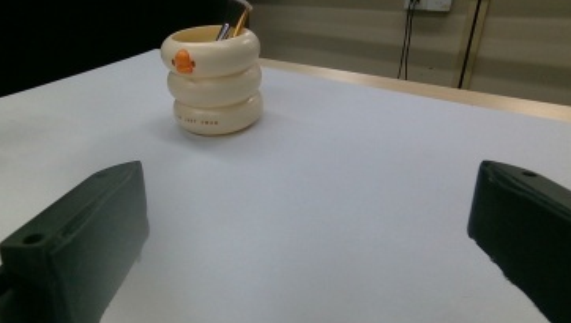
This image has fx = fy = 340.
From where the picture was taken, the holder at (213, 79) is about 33.2 cm away.
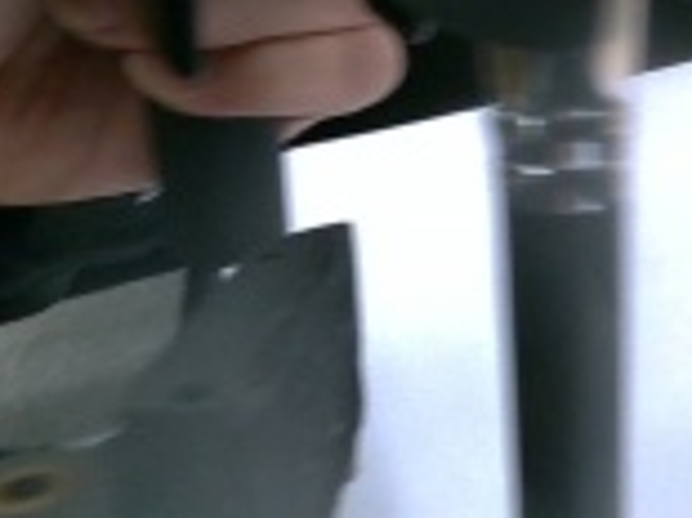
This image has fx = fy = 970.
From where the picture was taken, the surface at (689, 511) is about 26.6 cm away.
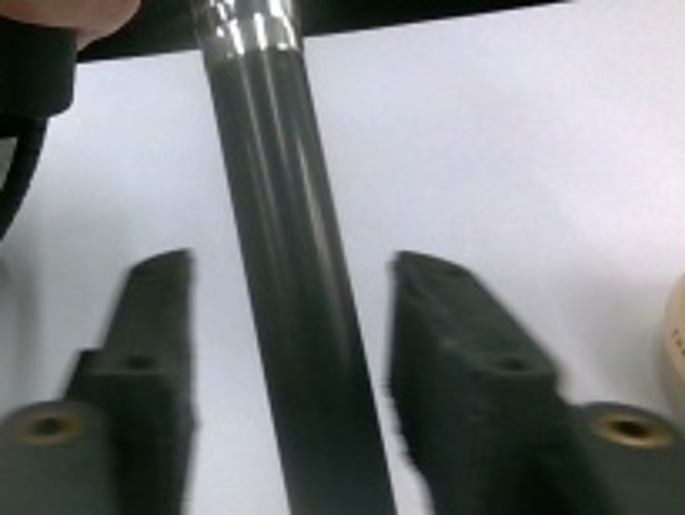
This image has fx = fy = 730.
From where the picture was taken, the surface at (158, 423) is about 7.7 cm away.
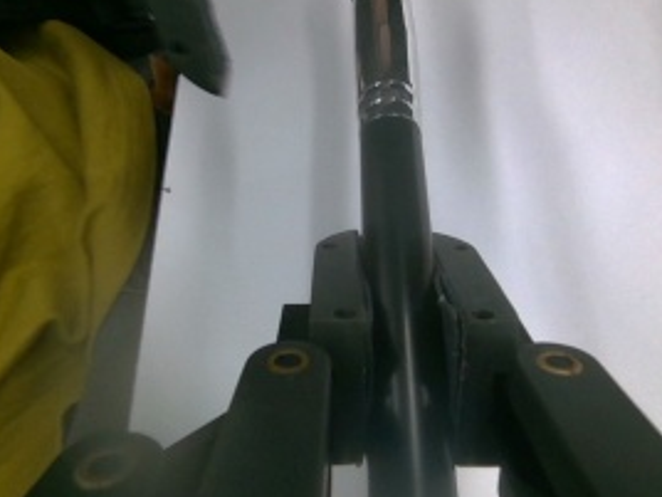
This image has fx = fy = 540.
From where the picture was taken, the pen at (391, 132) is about 10.7 cm away.
